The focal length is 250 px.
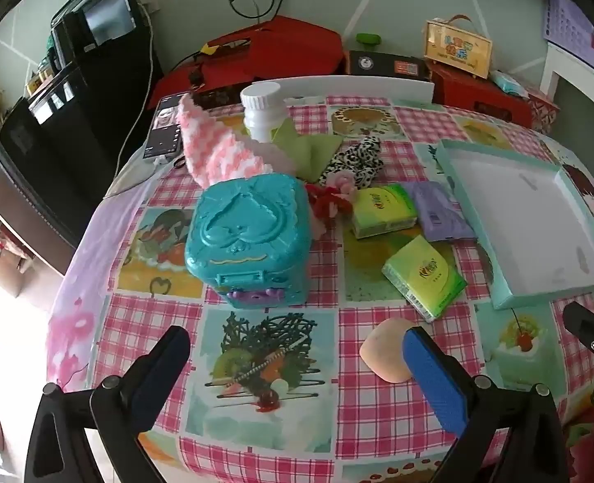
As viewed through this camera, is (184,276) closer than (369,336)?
No

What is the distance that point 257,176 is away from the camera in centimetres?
18.0

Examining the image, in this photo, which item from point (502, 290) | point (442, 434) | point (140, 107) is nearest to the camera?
point (442, 434)

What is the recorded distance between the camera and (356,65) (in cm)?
42.6

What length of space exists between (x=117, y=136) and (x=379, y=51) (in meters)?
0.823

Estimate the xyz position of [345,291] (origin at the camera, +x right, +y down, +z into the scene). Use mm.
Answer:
(42, 43, 212)

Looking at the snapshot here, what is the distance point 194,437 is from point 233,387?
0.189ft

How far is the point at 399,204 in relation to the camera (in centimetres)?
22.8

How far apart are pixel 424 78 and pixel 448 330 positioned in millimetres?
538

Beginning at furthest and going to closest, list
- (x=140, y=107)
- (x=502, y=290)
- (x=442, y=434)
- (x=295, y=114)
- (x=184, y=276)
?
(x=140, y=107) → (x=295, y=114) → (x=184, y=276) → (x=502, y=290) → (x=442, y=434)

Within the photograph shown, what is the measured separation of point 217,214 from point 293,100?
1.265 ft

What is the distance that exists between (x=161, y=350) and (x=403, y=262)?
0.182m

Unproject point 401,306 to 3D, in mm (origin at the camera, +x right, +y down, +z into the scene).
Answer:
(89, 54, 197)

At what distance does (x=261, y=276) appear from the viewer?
14.0cm

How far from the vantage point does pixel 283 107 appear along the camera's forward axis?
0.277 m

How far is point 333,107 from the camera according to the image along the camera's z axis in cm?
40.6

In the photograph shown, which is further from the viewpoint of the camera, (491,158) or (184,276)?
(491,158)

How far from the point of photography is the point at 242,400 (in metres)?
0.162

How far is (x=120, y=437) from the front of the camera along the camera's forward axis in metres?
0.035

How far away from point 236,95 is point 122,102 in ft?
1.073

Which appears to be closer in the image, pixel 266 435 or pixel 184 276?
pixel 266 435

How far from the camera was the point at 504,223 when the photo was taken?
227 millimetres

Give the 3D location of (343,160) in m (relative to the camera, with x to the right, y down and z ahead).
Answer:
(0.053, -0.094, 0.279)
